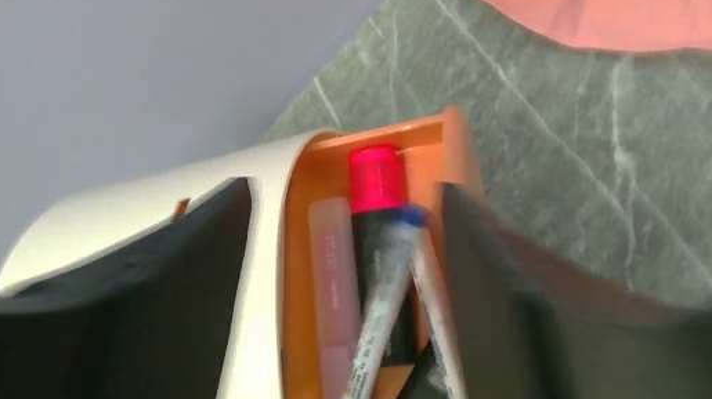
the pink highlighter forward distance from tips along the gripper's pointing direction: 0.02 meters
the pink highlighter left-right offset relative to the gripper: left: 0.01 meters
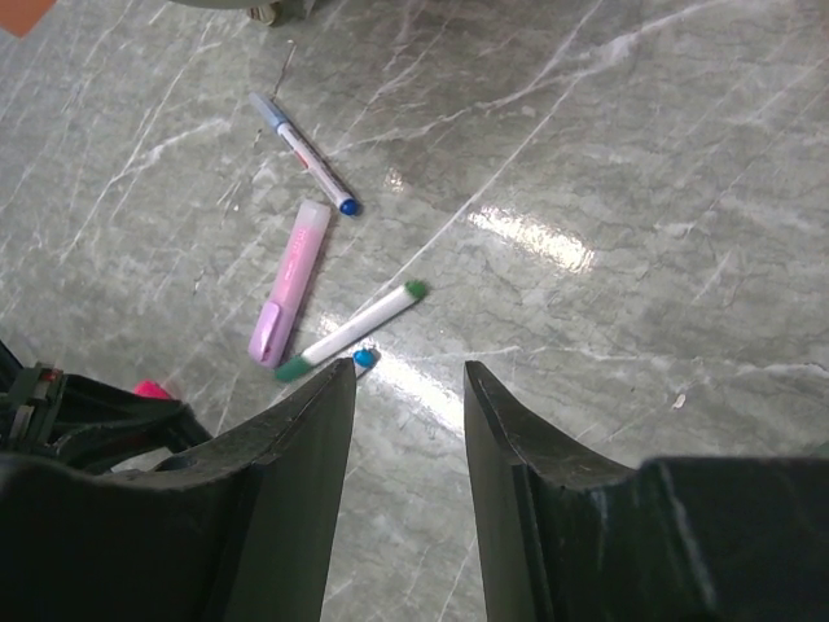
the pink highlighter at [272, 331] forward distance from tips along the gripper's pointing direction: 0.12 meters
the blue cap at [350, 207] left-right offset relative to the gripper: left: 0.04 meters
